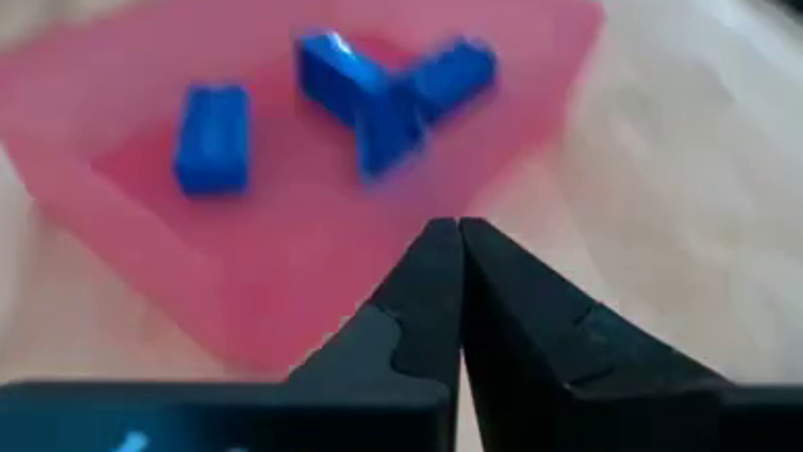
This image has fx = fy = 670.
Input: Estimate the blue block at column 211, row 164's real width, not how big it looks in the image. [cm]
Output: 3.1 cm
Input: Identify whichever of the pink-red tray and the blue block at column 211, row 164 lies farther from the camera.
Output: the blue block
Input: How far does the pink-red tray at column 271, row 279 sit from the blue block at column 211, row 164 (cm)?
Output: 9.6 cm
